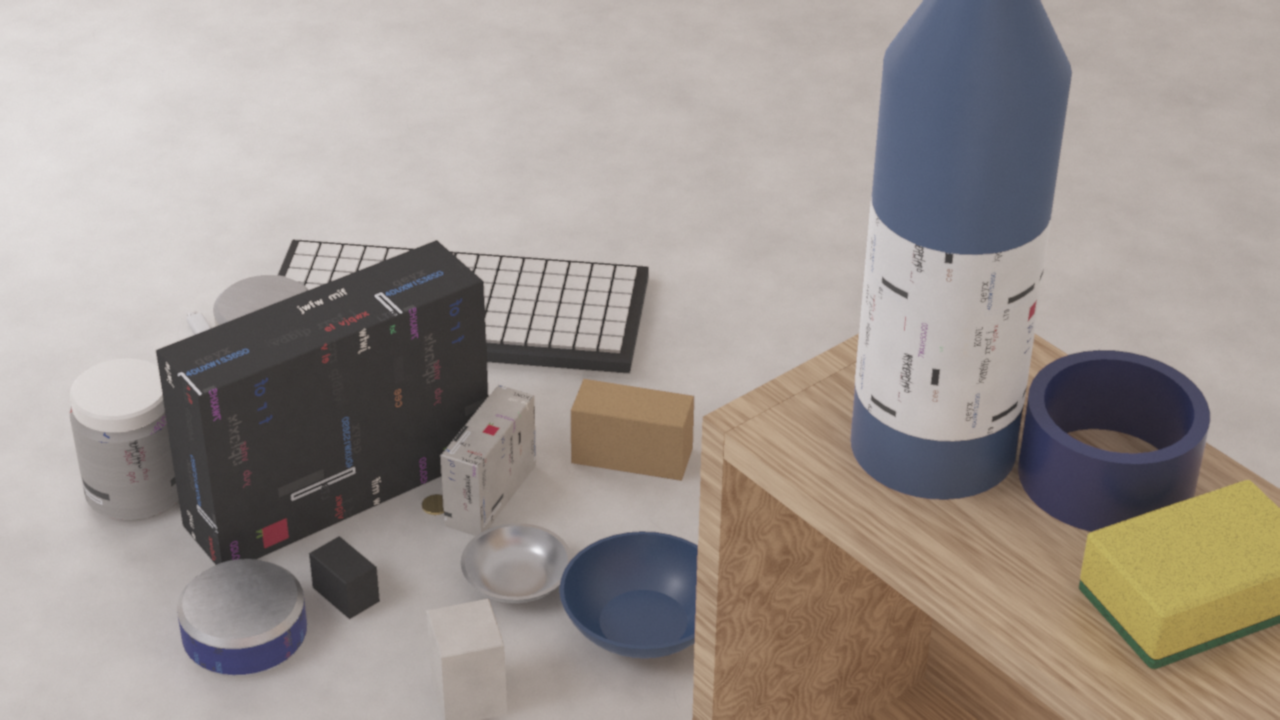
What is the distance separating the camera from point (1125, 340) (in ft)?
5.98

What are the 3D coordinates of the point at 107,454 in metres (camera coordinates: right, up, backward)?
(-0.374, -0.066, -1.599)

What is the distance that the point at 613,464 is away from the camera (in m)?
1.69

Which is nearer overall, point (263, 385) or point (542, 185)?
point (263, 385)

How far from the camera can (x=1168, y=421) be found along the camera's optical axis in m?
1.19

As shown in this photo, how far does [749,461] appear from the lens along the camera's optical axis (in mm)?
1206

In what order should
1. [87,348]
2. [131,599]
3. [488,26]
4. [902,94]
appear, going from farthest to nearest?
[488,26] → [87,348] → [131,599] → [902,94]

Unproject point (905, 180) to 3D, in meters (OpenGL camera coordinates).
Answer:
(0.125, 0.084, -1.069)

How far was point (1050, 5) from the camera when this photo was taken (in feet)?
7.38

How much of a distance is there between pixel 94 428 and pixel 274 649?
0.702 ft

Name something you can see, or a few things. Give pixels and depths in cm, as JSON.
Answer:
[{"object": "coin", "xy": [433, 504], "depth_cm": 165.8}, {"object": "bowl", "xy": [634, 593], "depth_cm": 158.4}]

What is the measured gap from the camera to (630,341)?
1794mm

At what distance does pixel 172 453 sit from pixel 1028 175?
29.73 inches

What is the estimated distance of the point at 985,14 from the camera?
1.02 m

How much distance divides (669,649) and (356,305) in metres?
0.32

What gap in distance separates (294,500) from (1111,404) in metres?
0.64

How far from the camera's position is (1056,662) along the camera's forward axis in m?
1.08

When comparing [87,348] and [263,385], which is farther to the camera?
[87,348]
